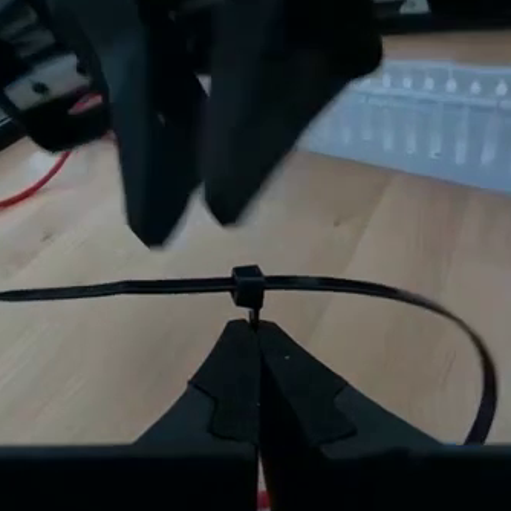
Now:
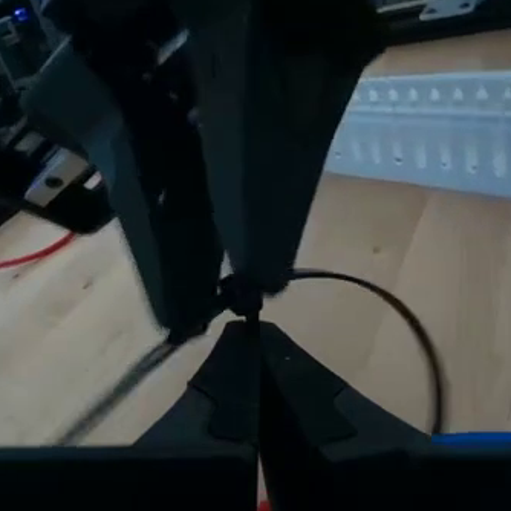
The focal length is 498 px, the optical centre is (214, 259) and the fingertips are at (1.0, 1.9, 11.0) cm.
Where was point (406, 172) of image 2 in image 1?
[372, 153]
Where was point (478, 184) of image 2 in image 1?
[438, 170]
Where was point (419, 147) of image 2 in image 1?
[388, 131]
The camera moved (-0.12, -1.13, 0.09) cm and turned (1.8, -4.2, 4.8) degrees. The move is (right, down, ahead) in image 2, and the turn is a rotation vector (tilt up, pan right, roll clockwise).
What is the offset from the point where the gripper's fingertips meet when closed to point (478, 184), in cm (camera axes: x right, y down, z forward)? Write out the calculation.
Match in image 1: (438, 170)
Lens distortion: small
Without the rotation = (438, 170) rotated by (-1.8, 4.2, -4.8) degrees = (474, 163)
Parallax in y = 163 − 184 = -21 px
Pixels from centre = 163 − 259 = -96 px
Depth = (focal length × move down − pixels from centre × move ahead) ÷ parallax = (498 × (-1.13) − (-96) × 0.09) ÷ (-21) = (-562.74 − (-8.64)) ÷ (-21) = -554.1 ÷ (-21) = 26.4 cm
Right of the camera = (x − centre x) × depth ÷ focal length = (478 − 214) × 26.4 ÷ 498 = 14.0 cm
Down from the camera = (y − centre y) × depth ÷ focal length = (184 − 259) × 26.4 ÷ 498 = -4.0 cm
Offset = (right, down, depth) − fingertips = (14.0, -4.0, 26.4) − (1.0, 1.9, 11.0) = (13.0, -5.9, 15.4) cm
Would closing now pinch that exact spot? no
